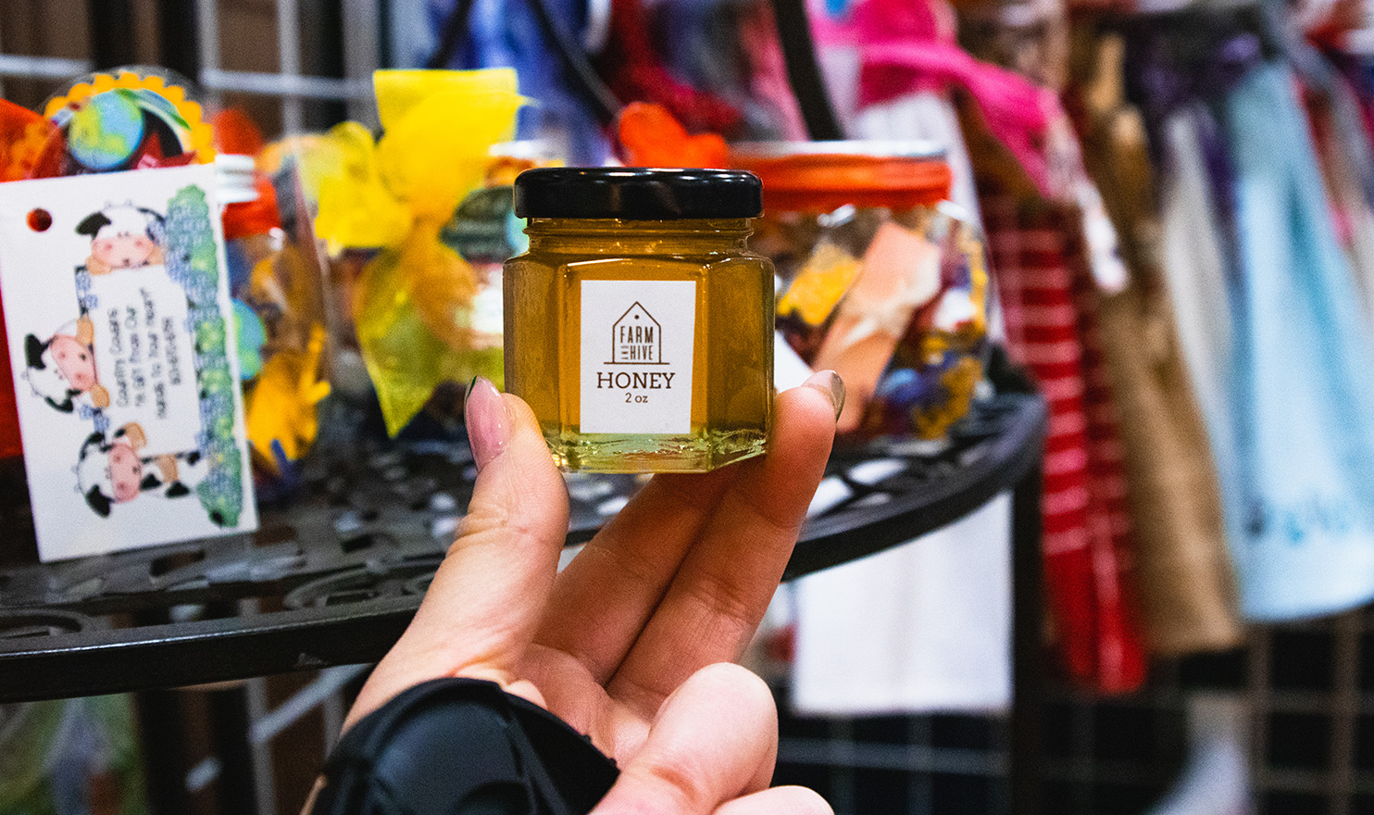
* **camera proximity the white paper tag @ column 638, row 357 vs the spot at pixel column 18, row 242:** The white paper tag @ column 638, row 357.
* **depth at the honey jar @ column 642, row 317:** 261mm.
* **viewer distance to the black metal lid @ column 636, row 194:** 257mm.
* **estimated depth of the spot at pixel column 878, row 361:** 388mm.
